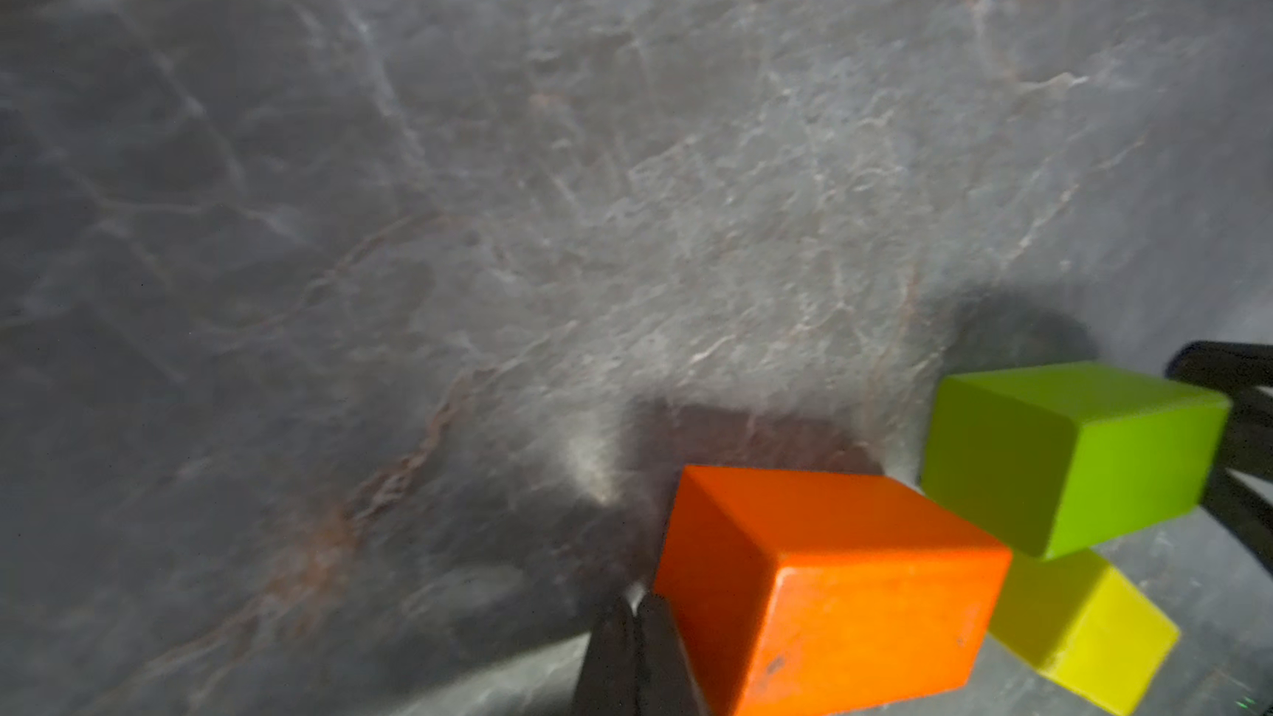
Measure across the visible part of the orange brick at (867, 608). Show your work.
Real span ≈ 6.0 cm
Edge pixels: (666, 597), (991, 615)
Apparent span = sqrt((991 - 666)^2 + (615 - 597)^2) = 325 px
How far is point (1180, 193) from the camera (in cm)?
14.2
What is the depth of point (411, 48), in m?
0.066
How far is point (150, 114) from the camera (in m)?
0.058
